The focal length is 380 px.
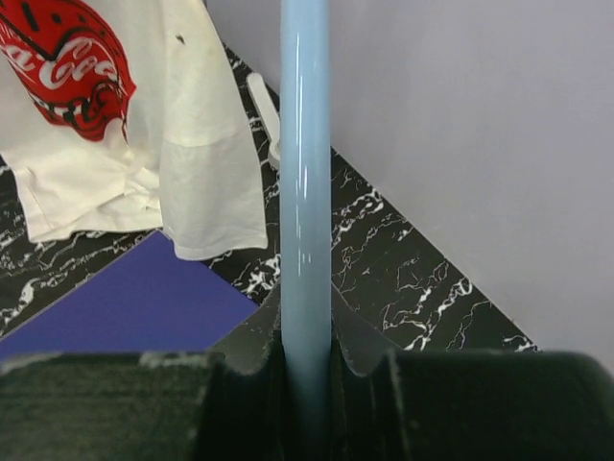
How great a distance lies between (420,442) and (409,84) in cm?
54.3

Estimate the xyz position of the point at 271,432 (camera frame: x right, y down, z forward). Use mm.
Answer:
(-7, 35, 66)

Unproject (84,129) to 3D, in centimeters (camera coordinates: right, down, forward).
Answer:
(-30.2, -14.1, 49.7)

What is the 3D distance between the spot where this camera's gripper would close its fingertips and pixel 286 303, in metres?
0.07

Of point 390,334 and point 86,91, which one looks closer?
point 86,91

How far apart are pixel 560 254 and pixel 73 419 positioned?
22.68 inches

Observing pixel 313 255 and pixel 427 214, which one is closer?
pixel 313 255

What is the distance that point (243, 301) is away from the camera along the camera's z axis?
1.747 feet

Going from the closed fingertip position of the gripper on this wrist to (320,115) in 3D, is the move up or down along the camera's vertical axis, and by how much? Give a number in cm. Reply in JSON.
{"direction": "up", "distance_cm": 4.6}

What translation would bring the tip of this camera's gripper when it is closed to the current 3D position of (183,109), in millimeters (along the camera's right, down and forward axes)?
(-97, -116, 141)

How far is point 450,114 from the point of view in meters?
0.49

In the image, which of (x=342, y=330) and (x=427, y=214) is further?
(x=427, y=214)

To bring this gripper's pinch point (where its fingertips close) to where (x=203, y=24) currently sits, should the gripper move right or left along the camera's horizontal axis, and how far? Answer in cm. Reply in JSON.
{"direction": "left", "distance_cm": 7.1}

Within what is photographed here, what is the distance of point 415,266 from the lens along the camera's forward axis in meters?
0.63

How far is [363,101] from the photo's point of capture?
0.59m

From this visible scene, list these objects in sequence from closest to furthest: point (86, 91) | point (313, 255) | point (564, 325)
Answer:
point (313, 255) < point (86, 91) < point (564, 325)

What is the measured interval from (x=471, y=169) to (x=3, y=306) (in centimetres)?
65.0

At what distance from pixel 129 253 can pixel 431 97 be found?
1.524ft

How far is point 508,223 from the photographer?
52.0 centimetres

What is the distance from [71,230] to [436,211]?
0.56m

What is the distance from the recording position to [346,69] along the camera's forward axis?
1.888 ft

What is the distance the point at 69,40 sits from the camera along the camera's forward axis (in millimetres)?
368

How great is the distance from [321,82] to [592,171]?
44.4cm

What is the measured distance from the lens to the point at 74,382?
1.24 inches

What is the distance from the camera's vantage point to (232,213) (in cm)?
42.4

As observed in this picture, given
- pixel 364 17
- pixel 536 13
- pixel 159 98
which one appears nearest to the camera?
pixel 159 98

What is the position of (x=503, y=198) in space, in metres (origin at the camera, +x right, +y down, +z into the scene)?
(0.260, -0.049, 0.505)
